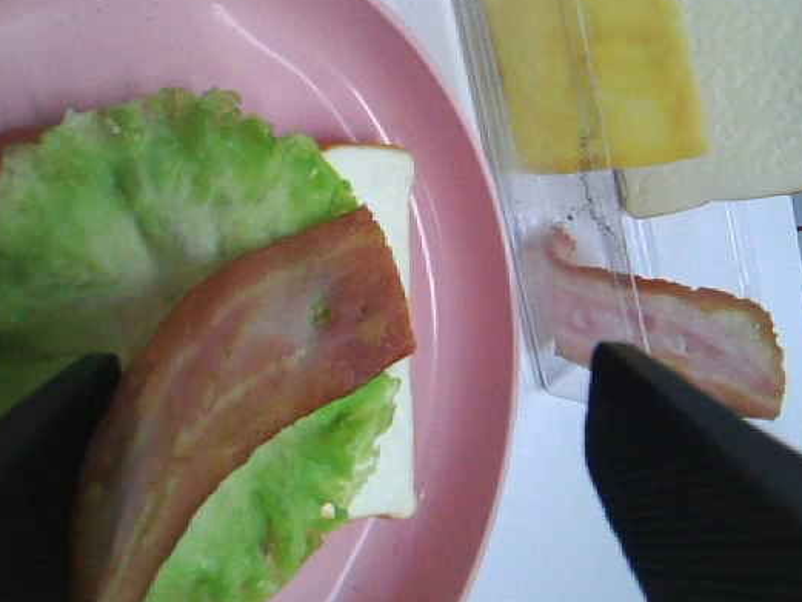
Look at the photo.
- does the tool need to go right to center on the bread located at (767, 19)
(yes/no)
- Yes
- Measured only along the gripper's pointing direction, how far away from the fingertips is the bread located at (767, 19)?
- The bread located at (767, 19) is 227 mm ahead.
